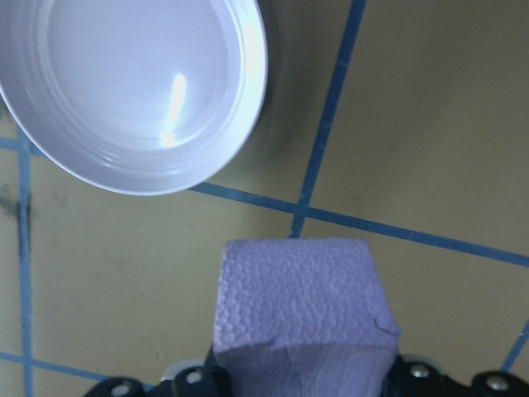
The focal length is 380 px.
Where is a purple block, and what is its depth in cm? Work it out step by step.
Location: (307, 328)
Edges: (216, 317), (393, 317)
Size in the image = 393 - 216 = 177 px
Real size: about 5.9 cm
Depth = focal length * real size / size in the image = 380 * 5.9 / 177 = 12.7 cm
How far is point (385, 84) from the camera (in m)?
0.29
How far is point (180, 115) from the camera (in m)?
0.30
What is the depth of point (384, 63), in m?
0.28
